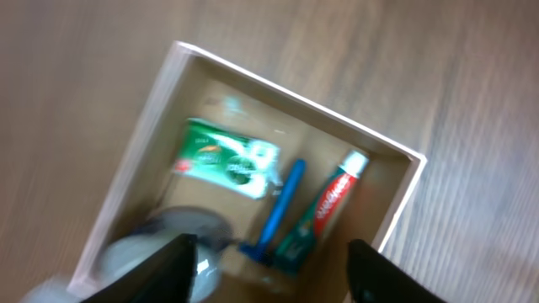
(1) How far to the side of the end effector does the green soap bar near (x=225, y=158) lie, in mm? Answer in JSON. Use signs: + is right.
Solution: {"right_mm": -42}
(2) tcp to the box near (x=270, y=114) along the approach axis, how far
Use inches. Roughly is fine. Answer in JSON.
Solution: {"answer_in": 8}
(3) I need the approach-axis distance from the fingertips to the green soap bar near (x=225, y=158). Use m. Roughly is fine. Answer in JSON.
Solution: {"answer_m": 0.16}
